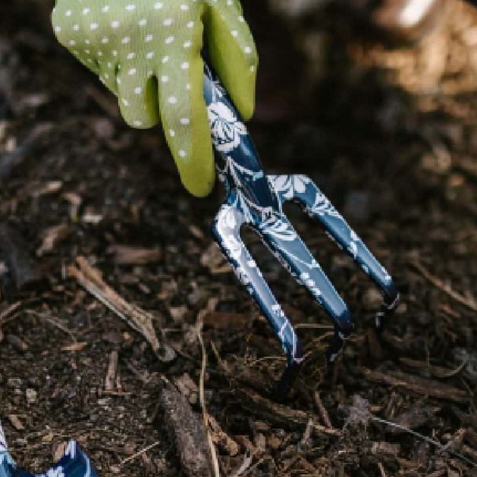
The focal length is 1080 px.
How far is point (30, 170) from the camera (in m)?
0.696
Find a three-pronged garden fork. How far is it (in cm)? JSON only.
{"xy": [279, 233], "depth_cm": 57.2}
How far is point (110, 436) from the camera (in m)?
0.578
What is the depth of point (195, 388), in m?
0.601
